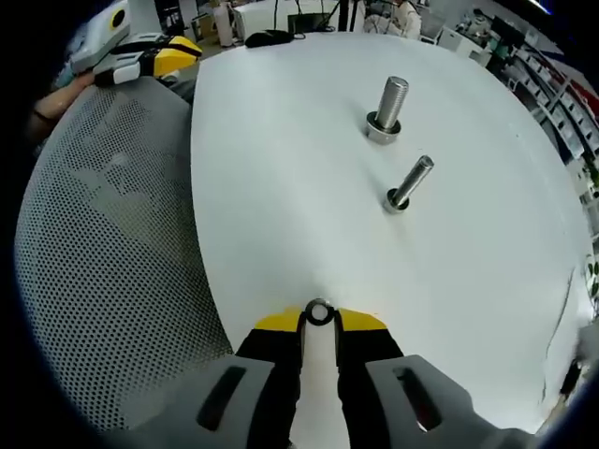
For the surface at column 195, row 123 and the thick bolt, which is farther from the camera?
surface at column 195, row 123
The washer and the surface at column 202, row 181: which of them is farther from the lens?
surface at column 202, row 181
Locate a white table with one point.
column 281, row 188
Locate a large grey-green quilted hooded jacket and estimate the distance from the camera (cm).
Not found.
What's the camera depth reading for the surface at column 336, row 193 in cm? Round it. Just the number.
16
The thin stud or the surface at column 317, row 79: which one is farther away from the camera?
surface at column 317, row 79
